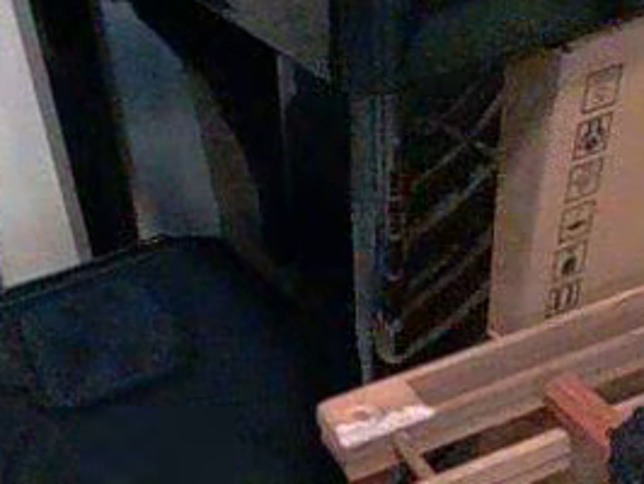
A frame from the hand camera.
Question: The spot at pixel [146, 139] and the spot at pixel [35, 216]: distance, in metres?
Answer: Close to 0.15 m.

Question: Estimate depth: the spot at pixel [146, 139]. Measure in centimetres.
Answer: Roughly 109 cm from the viewpoint.

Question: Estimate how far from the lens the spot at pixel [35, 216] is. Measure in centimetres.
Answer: Roughly 109 cm.

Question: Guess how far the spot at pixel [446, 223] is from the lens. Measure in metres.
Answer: 0.48 m, roughly.

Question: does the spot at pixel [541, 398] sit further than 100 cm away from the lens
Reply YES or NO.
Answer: NO.

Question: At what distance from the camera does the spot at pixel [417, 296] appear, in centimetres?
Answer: Roughly 49 cm.

